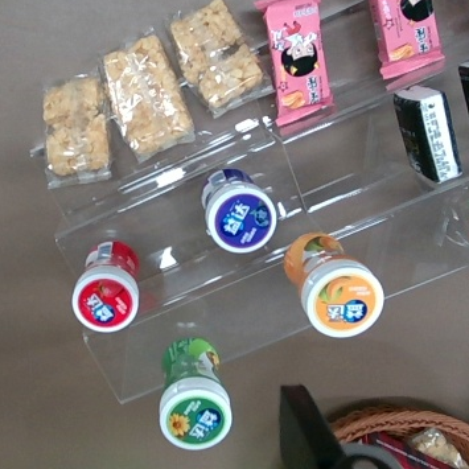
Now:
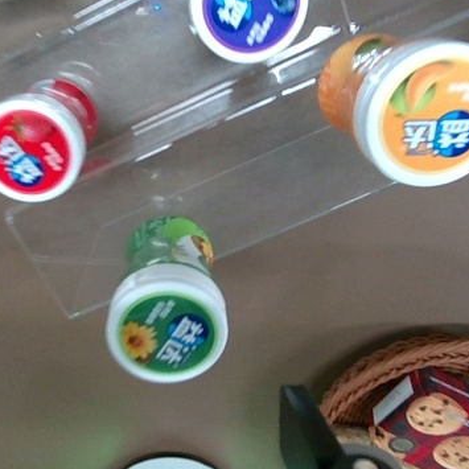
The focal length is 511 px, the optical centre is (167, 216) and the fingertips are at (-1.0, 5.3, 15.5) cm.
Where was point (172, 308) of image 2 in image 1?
[199, 405]
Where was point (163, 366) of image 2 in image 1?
[193, 440]
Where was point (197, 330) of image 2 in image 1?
[214, 418]
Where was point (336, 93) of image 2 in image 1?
[294, 271]
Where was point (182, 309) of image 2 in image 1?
[205, 406]
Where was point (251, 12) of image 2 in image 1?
[243, 226]
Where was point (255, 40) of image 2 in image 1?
[246, 241]
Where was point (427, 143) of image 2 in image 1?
[340, 315]
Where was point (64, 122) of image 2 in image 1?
[128, 284]
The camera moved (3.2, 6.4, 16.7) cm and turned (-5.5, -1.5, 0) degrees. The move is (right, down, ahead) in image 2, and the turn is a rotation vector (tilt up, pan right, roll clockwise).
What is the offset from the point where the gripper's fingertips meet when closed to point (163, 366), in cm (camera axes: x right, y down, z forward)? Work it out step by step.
Same point in image 1: (193, 440)
Lens distortion: small
With the camera's turn undone = (193, 440) rotated by (5.5, 1.5, 0) degrees = (205, 384)
Parallax in x = 205 - 163 = 42 px
Pixels from centre = 205 - 167 = 38 px
Depth = (focal length * move right - pixels from centre * move ahead) / parallax = (511 * 3.2 - 38 * 16.7) / 42 = (1635.2 - 634.6) / 42 = 1000.6 / 42 = 23.8 cm
Right of the camera = (x - centre x) * depth / focal length = (163 - 167) * 23.8 / 511 = -0.2 cm
Down from the camera = (y - centre y) * depth / focal length = (366 - 216) * 23.8 / 511 = 7.0 cm
From the fingertips = (right, down, depth) - fingertips = (-0.2, 7.0, 23.8) - (-1.0, 5.3, 15.5) = (0.8, 1.7, 8.3) cm
Would the fingertips close on that exact spot? no
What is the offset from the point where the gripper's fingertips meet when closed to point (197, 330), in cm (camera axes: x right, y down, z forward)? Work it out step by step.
Same point in image 1: (214, 418)
Lens distortion: small
With the camera's turn undone = (214, 418) rotated by (5.5, 1.5, 0) degrees = (226, 364)
Parallax in y = 364 - 330 = 34 px
Pixels from centre = 364 - 216 = 148 px
Depth = (focal length * move down - pixels from centre * move ahead) / parallax = (511 * 6.4 - 148 * 16.7) / 34 = (3270.4 - 2471.6) / 34 = 798.8 / 34 = 23.5 cm
Right of the camera = (x - centre x) * depth / focal length = (197 - 167) * 23.5 / 511 = 1.4 cm
Down from the camera = (y - centre y) * depth / focal length = (330 - 216) * 23.5 / 511 = 5.2 cm
From the fingertips = (right, down, depth) - fingertips = (1.4, 5.2, 23.5) - (-1.0, 5.3, 15.5) = (2.4, -0.1, 8.0) cm
Would the fingertips close on that exact spot? no
